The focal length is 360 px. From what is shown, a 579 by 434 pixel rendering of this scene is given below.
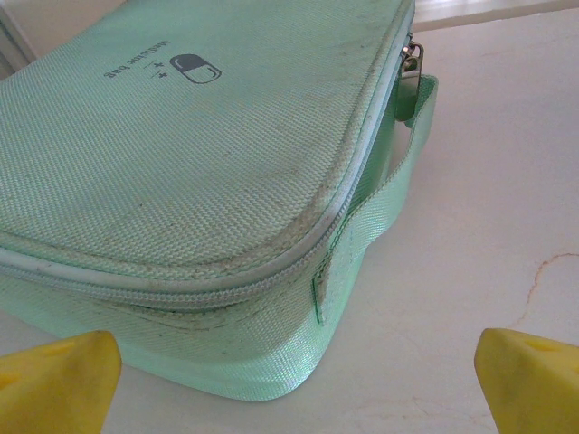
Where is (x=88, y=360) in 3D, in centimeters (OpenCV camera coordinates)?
(-4.7, 3.4, 8.2)

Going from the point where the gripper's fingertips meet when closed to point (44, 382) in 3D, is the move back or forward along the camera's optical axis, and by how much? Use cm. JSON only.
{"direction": "back", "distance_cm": 2.5}

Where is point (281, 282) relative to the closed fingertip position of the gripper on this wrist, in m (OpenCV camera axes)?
(-0.004, -0.017, 0.002)

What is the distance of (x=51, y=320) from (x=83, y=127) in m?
0.084

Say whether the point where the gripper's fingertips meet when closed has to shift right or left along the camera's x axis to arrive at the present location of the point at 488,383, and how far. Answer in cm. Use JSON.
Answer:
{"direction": "right", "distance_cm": 4.8}

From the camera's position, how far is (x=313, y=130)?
124 millimetres

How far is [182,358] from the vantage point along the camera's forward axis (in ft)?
0.397

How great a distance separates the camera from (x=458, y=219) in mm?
200

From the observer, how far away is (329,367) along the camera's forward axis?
0.509 ft

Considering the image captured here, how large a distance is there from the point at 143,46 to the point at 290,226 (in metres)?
0.176

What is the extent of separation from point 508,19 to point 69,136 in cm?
41.7

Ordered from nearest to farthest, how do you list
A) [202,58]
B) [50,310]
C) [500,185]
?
[50,310] < [202,58] < [500,185]

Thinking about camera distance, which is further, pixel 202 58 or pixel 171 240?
pixel 202 58

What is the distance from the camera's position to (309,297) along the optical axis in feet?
0.387

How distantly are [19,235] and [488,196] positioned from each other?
22.5 cm

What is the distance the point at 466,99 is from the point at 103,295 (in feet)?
0.935

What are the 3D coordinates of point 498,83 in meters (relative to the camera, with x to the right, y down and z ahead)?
(0.168, -0.108, 0.285)

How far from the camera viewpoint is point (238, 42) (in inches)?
7.69

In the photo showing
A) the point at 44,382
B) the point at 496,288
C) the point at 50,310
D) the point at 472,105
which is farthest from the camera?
the point at 472,105

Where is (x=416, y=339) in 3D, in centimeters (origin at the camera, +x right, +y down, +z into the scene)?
(5.7, 5.5, 15.8)

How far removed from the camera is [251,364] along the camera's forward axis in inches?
4.79

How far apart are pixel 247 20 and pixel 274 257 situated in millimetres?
179

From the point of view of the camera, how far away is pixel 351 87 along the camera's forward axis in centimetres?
14.2

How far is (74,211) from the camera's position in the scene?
114mm

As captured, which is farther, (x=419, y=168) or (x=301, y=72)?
(x=419, y=168)

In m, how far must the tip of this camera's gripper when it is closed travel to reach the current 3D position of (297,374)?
0.056

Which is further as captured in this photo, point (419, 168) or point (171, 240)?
point (419, 168)
